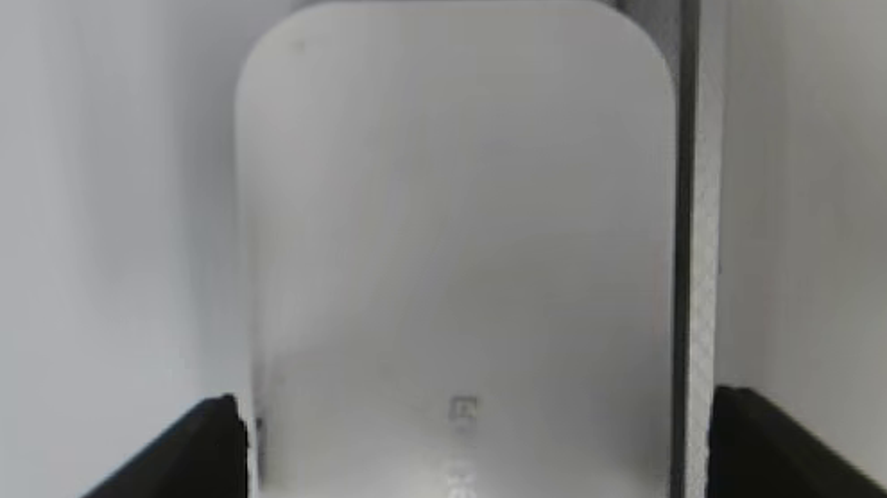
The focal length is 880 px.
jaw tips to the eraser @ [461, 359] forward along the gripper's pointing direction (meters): 0.016
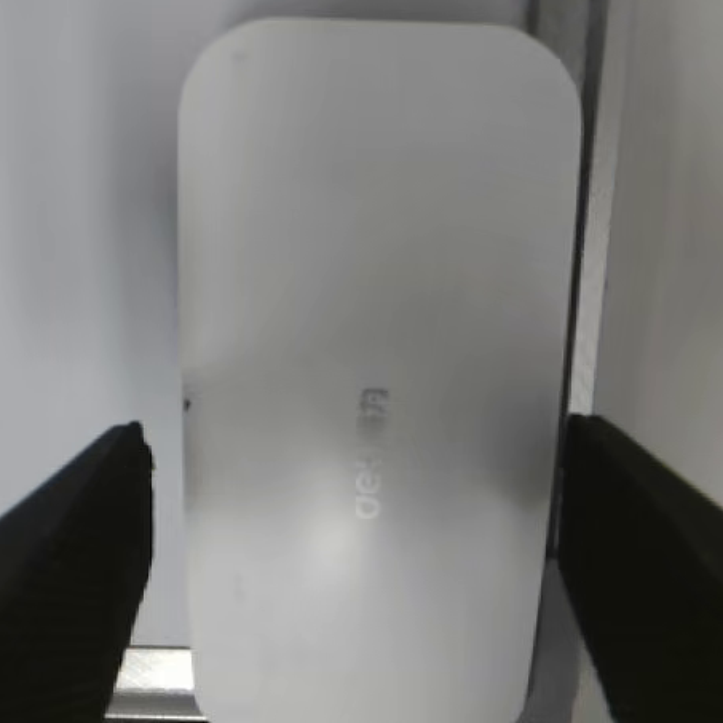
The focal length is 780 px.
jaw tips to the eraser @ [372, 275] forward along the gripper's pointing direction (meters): 0.019
